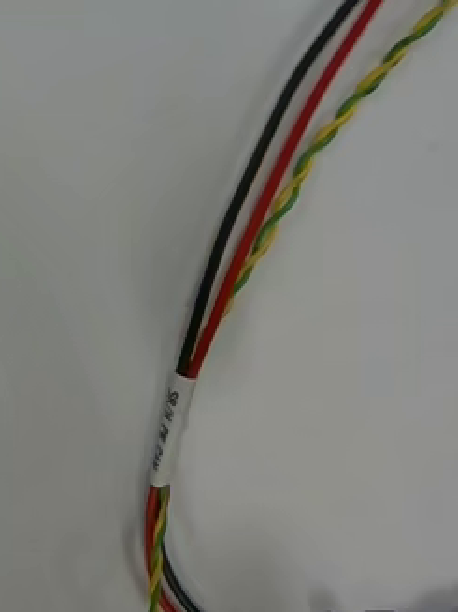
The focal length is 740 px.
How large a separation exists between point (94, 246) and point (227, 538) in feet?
0.214

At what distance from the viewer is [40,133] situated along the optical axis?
11.6 centimetres

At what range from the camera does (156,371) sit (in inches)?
5.27

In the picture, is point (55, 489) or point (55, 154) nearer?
point (55, 154)

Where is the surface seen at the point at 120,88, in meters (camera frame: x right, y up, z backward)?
(-0.017, 0.035, -0.115)

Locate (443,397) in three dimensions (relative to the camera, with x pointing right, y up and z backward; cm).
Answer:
(4.0, -1.7, -14.2)

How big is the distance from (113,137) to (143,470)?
6.3cm

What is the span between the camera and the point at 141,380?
0.440 ft

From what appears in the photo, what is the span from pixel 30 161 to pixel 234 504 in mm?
76

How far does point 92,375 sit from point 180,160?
0.138ft

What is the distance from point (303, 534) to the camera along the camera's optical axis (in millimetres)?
150

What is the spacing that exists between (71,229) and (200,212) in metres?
0.022

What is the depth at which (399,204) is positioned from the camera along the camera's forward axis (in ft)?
0.418

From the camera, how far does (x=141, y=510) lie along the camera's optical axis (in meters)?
0.144

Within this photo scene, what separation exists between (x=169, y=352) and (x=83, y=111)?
0.045 m

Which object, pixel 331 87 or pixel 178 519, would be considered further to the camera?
pixel 178 519

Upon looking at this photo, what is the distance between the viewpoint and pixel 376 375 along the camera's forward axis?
0.456 ft

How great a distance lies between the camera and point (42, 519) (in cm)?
14.2

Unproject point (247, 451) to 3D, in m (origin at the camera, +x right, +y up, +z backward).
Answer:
(0.003, -0.028, -0.142)

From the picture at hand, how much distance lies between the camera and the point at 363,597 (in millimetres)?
158

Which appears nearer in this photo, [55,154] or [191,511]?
[55,154]
